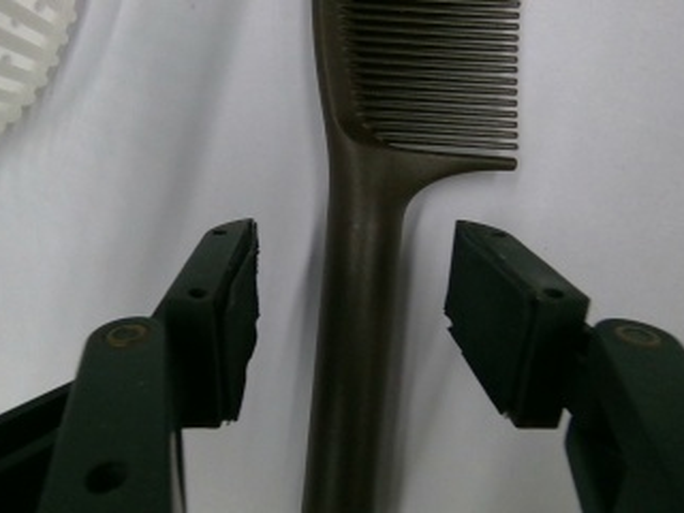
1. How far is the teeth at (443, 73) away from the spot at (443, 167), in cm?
~2.4 cm
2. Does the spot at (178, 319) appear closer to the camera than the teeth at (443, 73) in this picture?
yes
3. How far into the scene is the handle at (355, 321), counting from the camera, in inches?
~4.5 in
